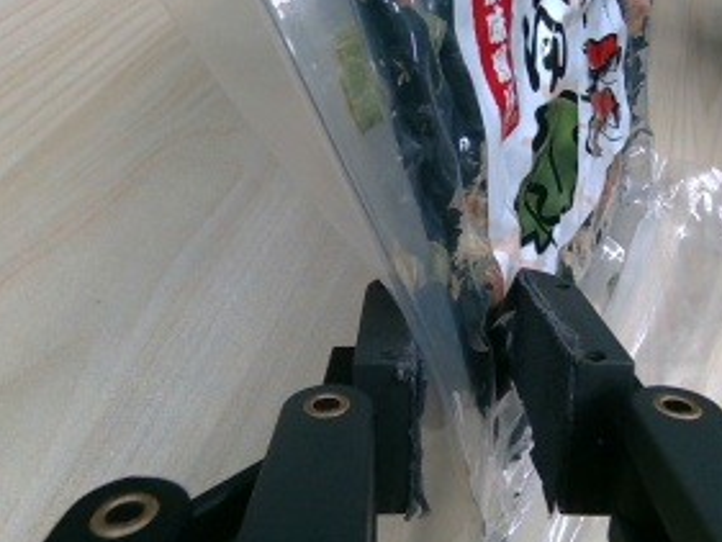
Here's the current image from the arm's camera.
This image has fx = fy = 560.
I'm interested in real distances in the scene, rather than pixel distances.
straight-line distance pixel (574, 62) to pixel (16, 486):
6.0 inches
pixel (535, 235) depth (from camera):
4.3 inches
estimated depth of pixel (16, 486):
5.3 inches
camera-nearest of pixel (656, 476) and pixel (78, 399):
Pixel (656, 476)
